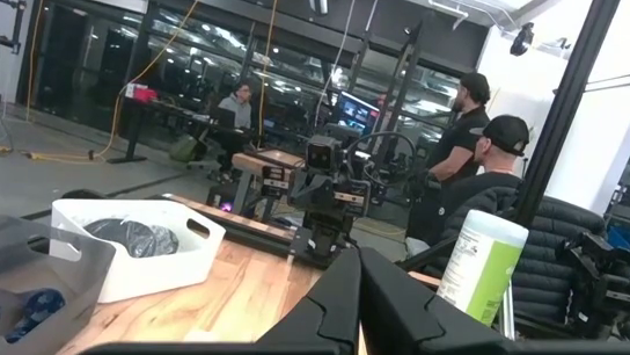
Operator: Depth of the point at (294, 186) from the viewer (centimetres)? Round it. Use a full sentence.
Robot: Seen from the camera, the point at (294, 186) lies at a depth of 60 centimetres.
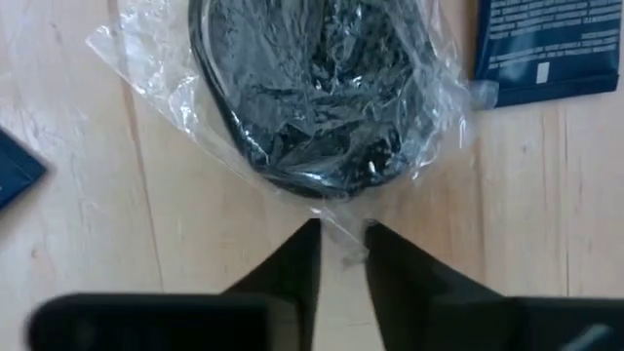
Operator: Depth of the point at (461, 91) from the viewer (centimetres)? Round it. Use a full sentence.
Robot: Seen from the camera, the point at (461, 91) lies at a depth of 10 centimetres.
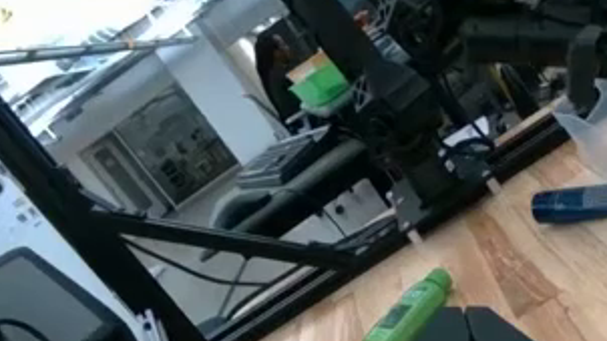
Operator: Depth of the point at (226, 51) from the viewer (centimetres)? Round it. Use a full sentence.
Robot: Seen from the camera, the point at (226, 51) lies at a depth of 462 centimetres.
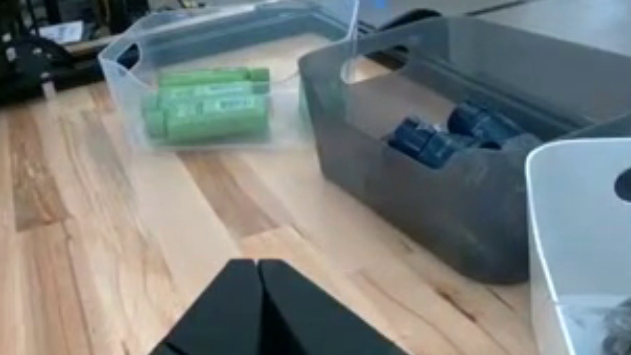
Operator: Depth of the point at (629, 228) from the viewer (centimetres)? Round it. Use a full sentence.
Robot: Seen from the camera, the point at (629, 228) lies at a depth of 34 centimetres.
